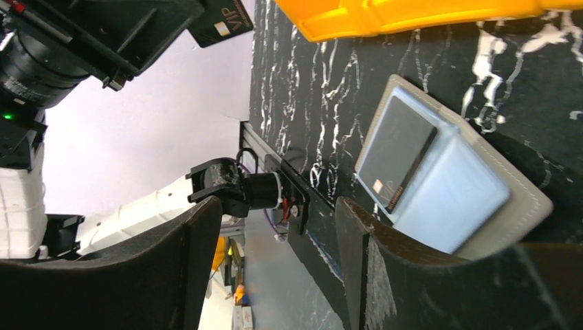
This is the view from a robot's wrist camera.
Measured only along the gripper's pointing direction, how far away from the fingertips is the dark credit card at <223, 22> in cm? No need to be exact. 17 centimetres
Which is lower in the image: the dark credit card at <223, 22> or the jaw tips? the jaw tips
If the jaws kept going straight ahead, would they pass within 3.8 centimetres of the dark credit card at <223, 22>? nope
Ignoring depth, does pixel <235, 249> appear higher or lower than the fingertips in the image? lower
